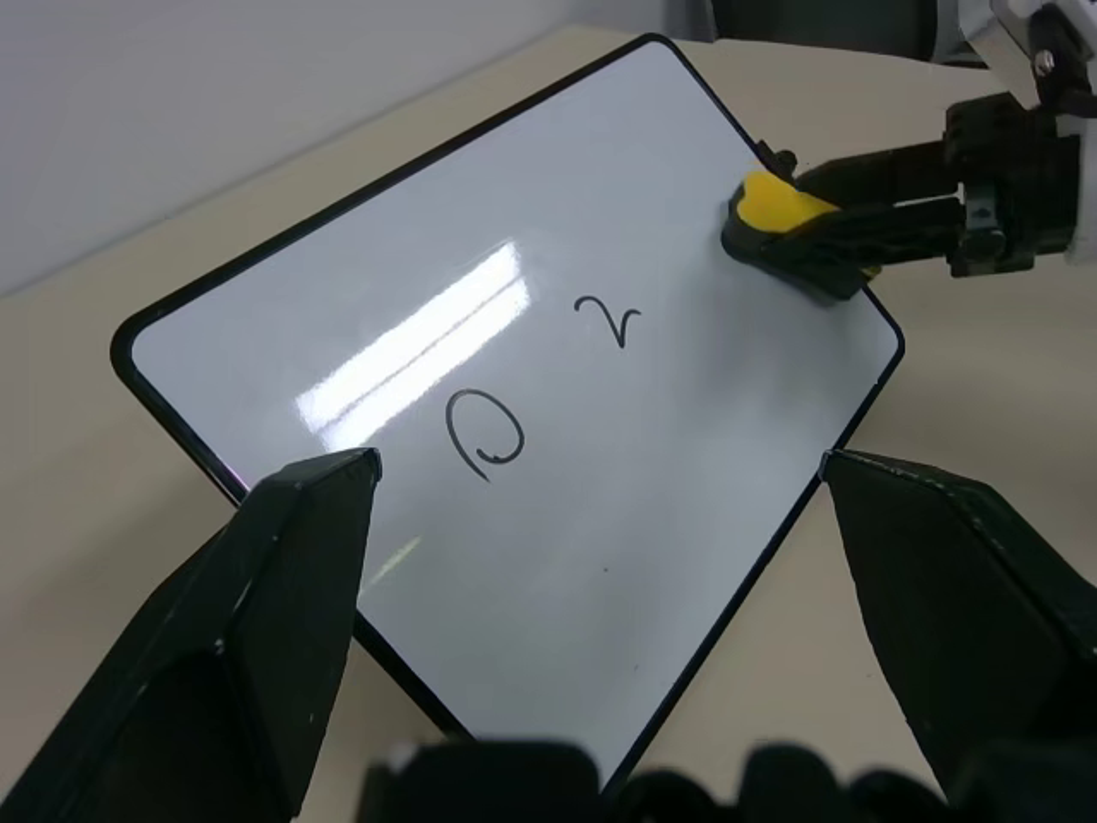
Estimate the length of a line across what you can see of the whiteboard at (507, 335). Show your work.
True size ≈ 19.7 cm
Endpoints: (374, 185), (741, 597)
Size in the image = √((741 − 374)² + (597 − 185)²) = 552 px
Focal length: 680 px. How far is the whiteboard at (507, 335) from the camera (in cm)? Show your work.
Depth = focal length × true size / size in the image = 680 × 19.7 / 552 = 24.3 cm
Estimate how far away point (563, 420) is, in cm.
23.8
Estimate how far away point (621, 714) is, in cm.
21.6
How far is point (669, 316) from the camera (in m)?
0.272
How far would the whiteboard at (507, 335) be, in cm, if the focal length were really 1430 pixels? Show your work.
Depth = focal length × true size / size in the image = 1430 × 19.7 / 552 = 51.0 cm
